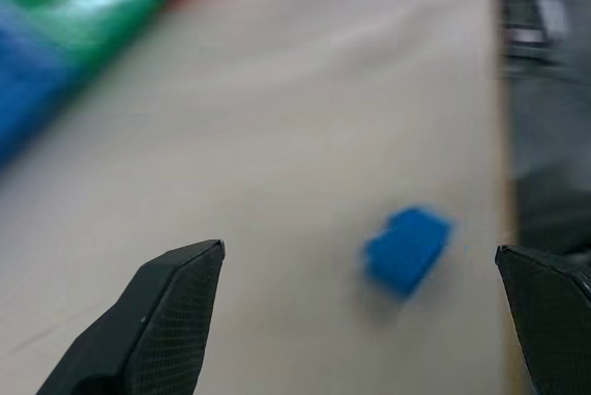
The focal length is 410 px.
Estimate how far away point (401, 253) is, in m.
0.15
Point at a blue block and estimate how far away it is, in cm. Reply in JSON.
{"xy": [407, 249], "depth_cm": 15.4}
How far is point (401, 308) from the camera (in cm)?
15.0
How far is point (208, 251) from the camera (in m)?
0.09
